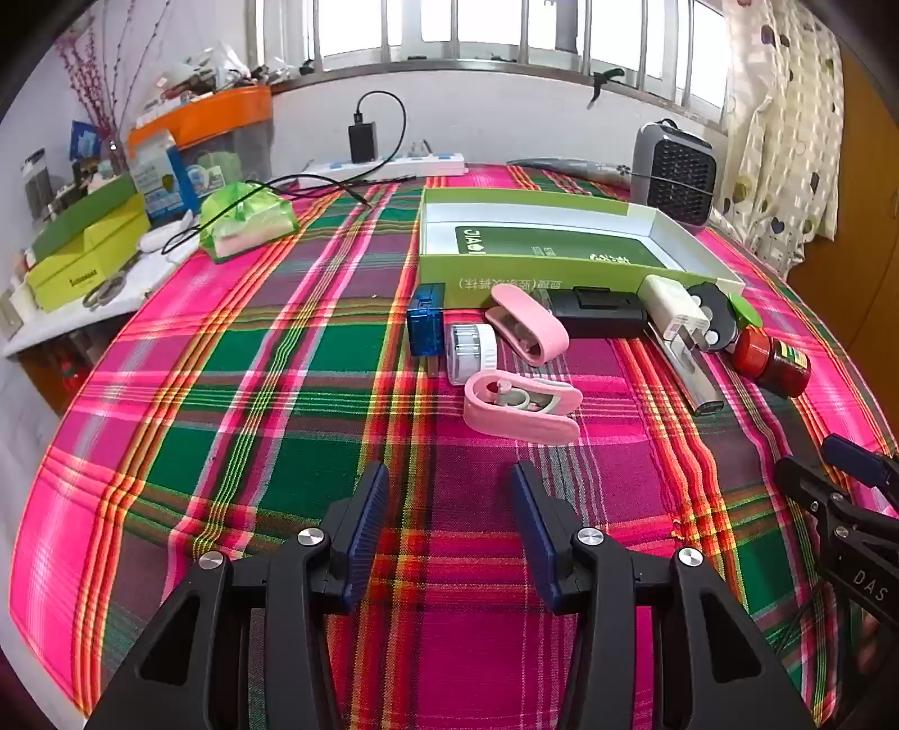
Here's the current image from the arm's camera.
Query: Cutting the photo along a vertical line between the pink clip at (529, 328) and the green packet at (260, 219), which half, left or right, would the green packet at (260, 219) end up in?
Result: left
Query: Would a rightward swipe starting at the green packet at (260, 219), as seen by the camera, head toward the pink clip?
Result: yes
